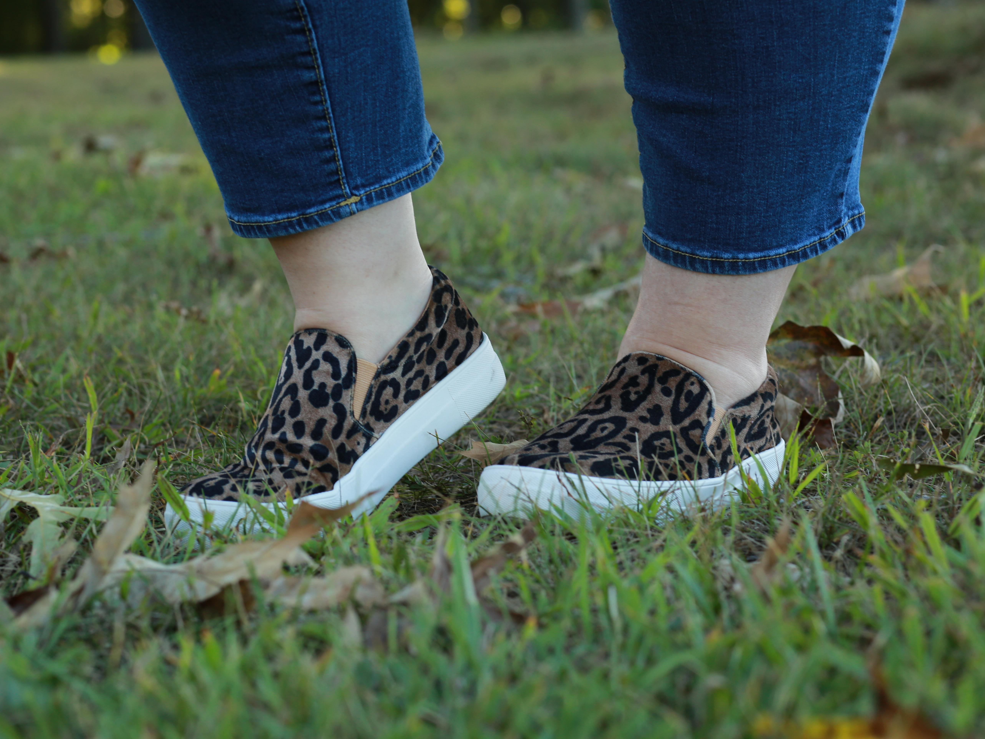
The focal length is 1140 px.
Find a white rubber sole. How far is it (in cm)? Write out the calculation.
Pixel: (387, 450)
Edges: (178, 533), (503, 380)
Span in the image = sqrt((503 - 178)^2 + (533 - 380)^2) = 359 px
Physical span: about 25.2 cm
Depth = focal length * physical span / span in the image = 1140 * 25.2 / 359 = 80.0 cm
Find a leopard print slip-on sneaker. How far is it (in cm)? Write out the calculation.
Pixel: (357, 415)
Edges: (171, 527), (487, 338)
Span in the image = sqrt((487 - 171)^2 + (527 - 338)^2) = 368 px
Physical span: about 24.8 cm
Depth = focal length * physical span / span in the image = 1140 * 24.8 / 368 = 76.8 cm
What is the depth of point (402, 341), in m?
0.788
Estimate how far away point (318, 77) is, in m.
0.688
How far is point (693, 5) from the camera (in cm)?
66.2
